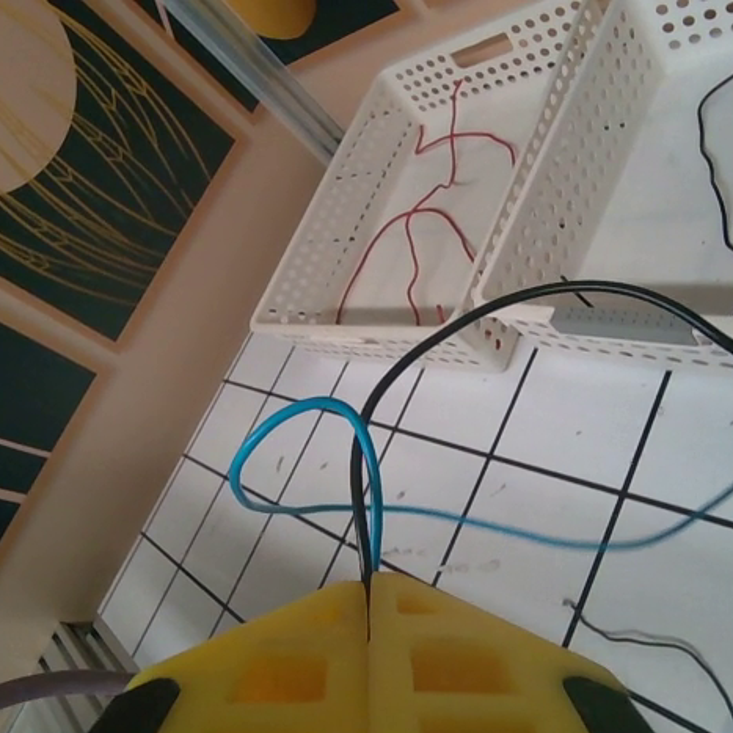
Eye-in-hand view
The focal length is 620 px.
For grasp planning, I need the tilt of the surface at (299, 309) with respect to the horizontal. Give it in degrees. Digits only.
89
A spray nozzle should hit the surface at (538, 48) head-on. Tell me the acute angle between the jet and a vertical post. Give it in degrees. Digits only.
83
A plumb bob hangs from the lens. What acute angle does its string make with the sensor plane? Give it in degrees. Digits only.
38
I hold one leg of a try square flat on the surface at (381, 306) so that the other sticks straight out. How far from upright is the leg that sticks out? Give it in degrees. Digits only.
0
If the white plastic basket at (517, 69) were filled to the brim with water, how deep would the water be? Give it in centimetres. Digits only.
7.8
